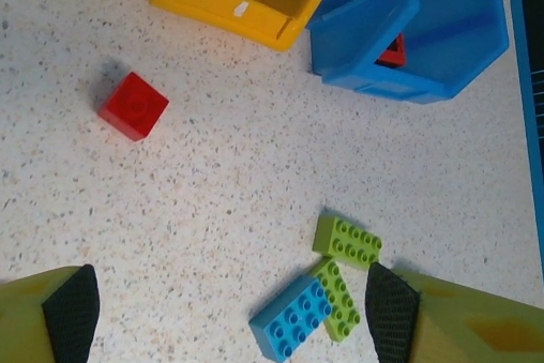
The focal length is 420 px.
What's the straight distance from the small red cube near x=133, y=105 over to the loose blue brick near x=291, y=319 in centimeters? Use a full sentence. The estimated distance from the loose blue brick to the small red cube is 19.5 cm.
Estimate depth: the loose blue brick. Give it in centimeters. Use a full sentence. Measured from the camera, the loose blue brick is 31.0 cm away.
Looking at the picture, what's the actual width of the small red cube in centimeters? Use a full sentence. The breadth of the small red cube is about 3.3 cm.
